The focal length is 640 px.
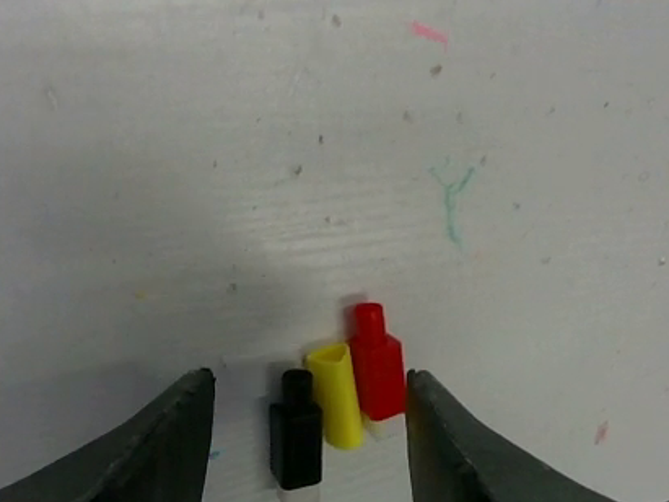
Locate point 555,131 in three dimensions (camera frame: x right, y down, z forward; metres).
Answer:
(0.072, -0.039, 0.206)

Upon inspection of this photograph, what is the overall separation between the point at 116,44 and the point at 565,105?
0.137 metres

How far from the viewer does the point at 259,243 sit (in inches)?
6.85

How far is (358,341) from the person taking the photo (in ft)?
0.604

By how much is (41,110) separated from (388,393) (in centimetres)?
11.7

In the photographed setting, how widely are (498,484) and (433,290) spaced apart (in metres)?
0.116

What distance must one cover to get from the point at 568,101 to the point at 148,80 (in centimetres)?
13.1

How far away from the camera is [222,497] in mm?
185

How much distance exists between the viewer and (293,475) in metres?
0.179

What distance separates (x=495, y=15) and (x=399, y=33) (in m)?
0.033

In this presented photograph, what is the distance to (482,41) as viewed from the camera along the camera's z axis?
0.618 ft

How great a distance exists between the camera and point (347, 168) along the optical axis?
179 mm

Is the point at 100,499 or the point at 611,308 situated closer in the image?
the point at 100,499

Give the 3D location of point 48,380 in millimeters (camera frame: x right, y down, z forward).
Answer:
(-72, 32, 159)

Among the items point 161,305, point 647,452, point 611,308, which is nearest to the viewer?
point 161,305

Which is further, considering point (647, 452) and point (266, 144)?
point (647, 452)

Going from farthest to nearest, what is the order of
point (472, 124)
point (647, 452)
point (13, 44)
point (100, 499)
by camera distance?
point (647, 452), point (472, 124), point (13, 44), point (100, 499)

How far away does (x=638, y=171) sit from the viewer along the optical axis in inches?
8.81

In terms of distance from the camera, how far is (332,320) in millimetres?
187

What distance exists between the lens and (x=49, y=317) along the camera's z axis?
0.156m

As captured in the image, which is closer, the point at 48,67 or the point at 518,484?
the point at 518,484

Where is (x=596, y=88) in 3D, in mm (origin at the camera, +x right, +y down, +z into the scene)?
(86, -53, 209)

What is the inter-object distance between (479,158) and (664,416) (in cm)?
15.0
